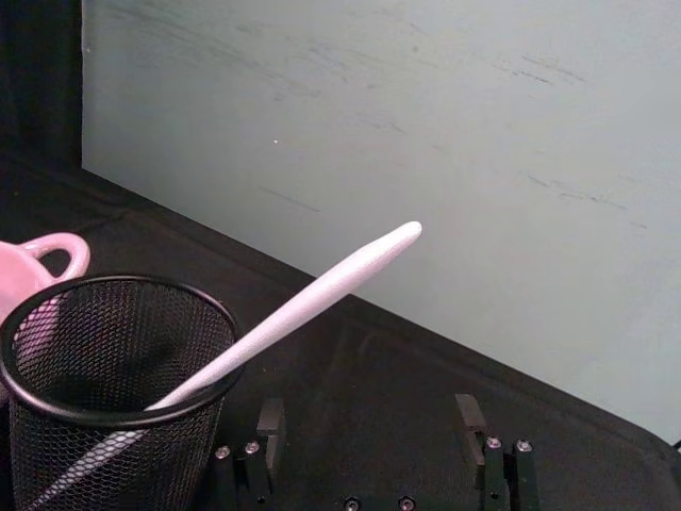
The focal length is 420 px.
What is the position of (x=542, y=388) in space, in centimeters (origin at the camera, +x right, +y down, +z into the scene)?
(19.2, 12.5, 39.6)

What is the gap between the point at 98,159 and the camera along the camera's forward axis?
860mm

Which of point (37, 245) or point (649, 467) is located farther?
point (649, 467)

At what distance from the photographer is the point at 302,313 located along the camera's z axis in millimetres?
148

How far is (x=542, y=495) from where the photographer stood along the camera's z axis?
30.1 centimetres

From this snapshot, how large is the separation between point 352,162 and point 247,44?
0.259 meters

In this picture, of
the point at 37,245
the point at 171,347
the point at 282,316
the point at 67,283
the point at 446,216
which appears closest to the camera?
the point at 282,316

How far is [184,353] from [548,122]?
58.5cm

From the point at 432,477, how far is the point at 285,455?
10.1 cm

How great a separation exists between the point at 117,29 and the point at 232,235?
421 mm

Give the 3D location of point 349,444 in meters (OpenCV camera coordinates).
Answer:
(0.007, 0.128, 0.285)

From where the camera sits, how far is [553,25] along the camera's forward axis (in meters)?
0.552

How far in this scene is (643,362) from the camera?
26.38 inches

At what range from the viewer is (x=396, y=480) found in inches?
10.73

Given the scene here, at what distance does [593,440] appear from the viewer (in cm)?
36.0

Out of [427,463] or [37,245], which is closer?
[37,245]

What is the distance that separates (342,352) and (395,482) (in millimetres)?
113

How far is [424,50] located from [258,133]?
12.05 inches

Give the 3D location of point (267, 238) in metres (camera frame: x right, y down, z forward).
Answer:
(-0.138, -0.033, 0.802)

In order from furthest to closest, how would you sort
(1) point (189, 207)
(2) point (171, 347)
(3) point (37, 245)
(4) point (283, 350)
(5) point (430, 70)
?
(1) point (189, 207) → (5) point (430, 70) → (4) point (283, 350) → (3) point (37, 245) → (2) point (171, 347)

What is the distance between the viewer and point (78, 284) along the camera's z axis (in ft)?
0.597

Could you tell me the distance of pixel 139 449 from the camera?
14.5cm

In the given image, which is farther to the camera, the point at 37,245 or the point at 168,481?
the point at 37,245
